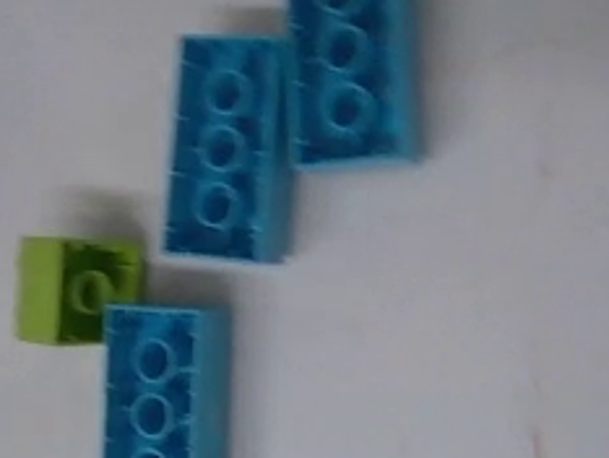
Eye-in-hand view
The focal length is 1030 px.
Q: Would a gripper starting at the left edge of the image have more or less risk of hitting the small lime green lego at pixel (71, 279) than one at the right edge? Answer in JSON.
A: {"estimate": "more"}
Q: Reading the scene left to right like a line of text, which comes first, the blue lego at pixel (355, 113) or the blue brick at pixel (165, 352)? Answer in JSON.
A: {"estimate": "the blue brick"}
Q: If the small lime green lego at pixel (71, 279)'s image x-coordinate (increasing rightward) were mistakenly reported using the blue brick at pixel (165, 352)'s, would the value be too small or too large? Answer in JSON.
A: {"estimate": "too large"}
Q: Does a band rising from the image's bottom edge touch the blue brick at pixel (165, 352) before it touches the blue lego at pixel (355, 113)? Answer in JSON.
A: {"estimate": "yes"}
